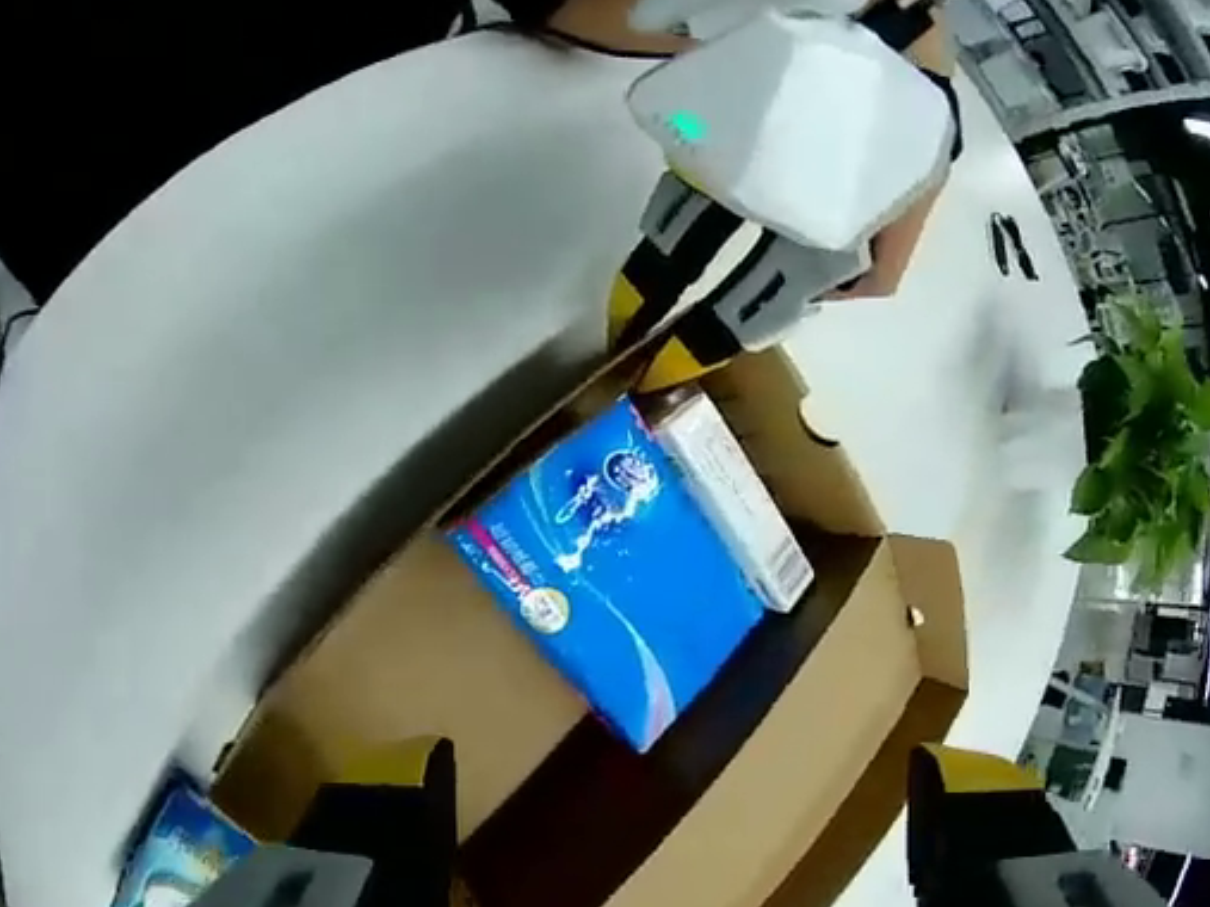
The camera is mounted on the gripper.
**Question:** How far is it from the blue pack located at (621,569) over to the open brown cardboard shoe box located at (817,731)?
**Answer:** Just about 13.9 centimeters.

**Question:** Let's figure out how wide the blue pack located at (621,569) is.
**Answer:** I'd put it at 9.2 centimeters.

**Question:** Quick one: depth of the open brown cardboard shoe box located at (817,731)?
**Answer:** It's 24.2 centimeters away.

